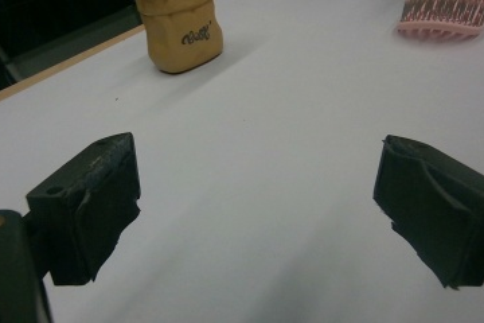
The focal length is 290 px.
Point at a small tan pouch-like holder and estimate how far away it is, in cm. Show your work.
Pixel: (179, 20)
Opposite edges: (146, 39), (217, 22)
Size in the image = sqrt((217 - 146)^2 + (39 - 22)^2) = 73 px
True size: about 7.5 cm
Distance = focal length * true size / size in the image = 290 * 7.5 / 73 = 29.8 cm
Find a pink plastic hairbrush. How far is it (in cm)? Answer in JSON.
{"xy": [447, 19], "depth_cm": 26.9}
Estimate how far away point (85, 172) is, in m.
0.07
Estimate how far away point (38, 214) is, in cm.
6.7
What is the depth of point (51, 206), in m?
0.07
